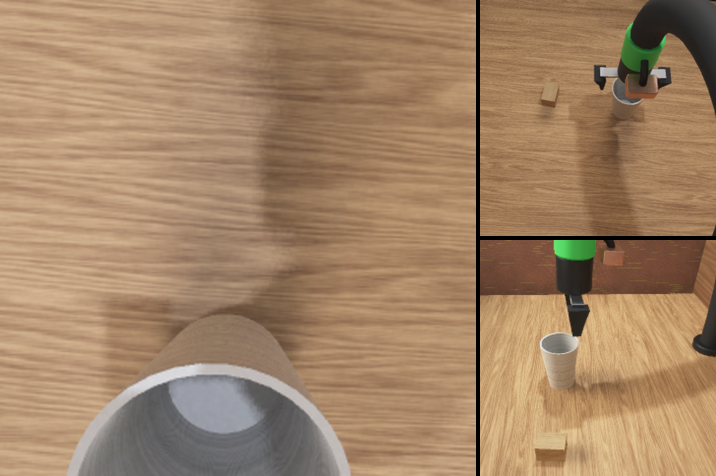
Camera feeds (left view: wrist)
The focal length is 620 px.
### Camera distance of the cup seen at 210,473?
The camera is 10.2 in from the cup seen at 210,473.

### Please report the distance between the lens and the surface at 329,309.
Somewhere near 11.2 in.

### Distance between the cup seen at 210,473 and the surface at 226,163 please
That's roughly 5.2 in.

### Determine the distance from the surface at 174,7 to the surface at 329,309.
It's about 6.0 in.

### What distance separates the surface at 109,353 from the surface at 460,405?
Around 6.5 in.

